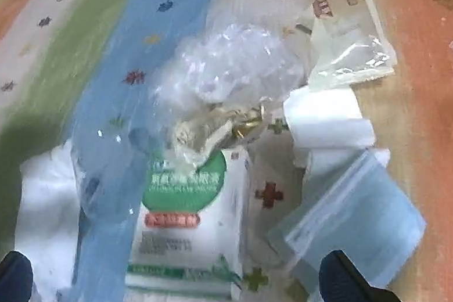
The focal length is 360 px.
[request] Which side of the pale blue pouch is the green-and-white packet on in the image, left or right?
[reply] left
[request] Does the green-and-white packet have a width smaller than 2 inches? (yes/no)
[reply] no
